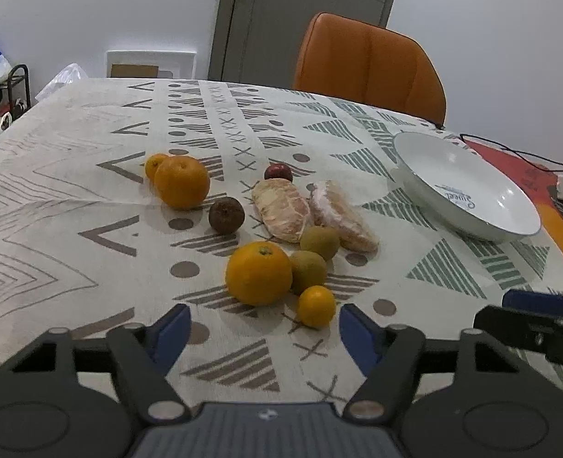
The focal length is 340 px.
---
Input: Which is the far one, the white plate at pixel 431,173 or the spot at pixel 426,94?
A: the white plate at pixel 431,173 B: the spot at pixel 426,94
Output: B
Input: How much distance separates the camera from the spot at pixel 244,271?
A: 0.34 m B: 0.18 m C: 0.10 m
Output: B
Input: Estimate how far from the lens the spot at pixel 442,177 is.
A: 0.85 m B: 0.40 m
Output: B
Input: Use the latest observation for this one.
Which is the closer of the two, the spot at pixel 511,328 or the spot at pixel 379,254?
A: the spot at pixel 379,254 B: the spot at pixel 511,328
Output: B
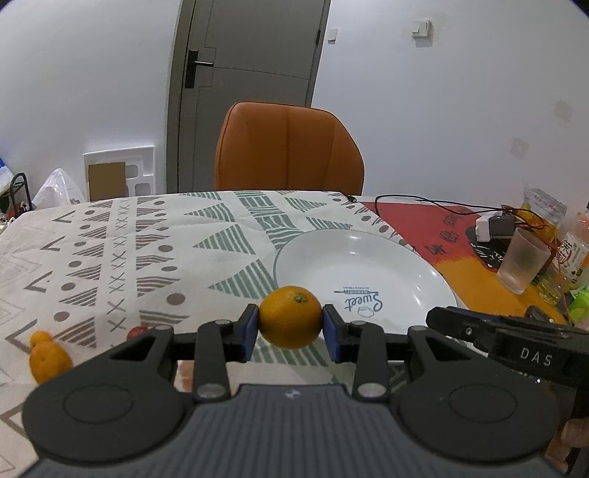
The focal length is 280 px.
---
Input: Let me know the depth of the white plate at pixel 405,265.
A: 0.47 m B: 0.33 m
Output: B
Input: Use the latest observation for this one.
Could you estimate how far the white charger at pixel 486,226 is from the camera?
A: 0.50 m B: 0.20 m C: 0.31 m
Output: A
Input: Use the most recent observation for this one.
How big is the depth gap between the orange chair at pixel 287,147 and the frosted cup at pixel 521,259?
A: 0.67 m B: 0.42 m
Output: B
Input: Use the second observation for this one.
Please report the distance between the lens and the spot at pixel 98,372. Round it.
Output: 0.06 m
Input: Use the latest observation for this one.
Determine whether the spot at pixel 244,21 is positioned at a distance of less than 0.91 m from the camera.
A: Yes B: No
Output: B
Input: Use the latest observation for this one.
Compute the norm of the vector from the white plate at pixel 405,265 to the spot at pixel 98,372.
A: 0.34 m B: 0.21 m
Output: A
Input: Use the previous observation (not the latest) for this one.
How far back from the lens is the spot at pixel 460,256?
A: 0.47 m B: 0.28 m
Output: B
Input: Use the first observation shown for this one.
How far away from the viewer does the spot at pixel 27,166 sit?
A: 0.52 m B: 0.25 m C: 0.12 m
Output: B
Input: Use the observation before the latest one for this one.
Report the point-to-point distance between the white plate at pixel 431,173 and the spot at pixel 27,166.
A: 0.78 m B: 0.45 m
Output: B
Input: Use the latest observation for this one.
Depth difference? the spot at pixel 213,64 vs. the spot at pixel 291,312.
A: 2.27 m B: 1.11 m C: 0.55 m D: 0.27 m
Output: B
